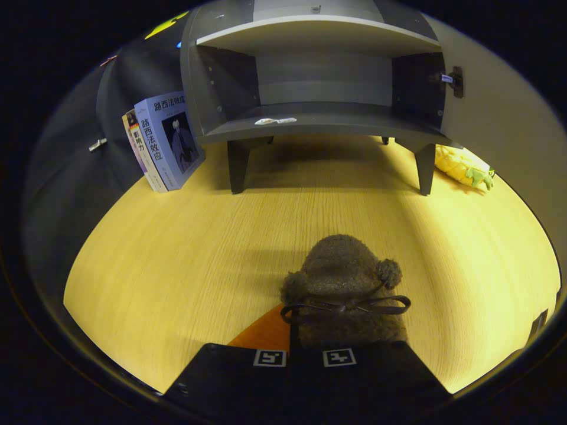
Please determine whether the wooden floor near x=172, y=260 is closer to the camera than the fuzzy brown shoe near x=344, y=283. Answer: No
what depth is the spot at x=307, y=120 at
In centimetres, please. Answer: 24.4 centimetres, roughly.
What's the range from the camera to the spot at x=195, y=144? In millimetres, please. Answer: That's 464 millimetres.
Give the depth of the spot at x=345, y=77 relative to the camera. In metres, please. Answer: The camera is 0.362 metres from the spot at x=345, y=77.
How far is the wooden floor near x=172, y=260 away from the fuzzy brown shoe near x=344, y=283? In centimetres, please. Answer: Straight line: 25.3 centimetres.
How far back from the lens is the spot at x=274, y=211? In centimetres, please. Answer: It's roughly 29.9 centimetres from the lens.
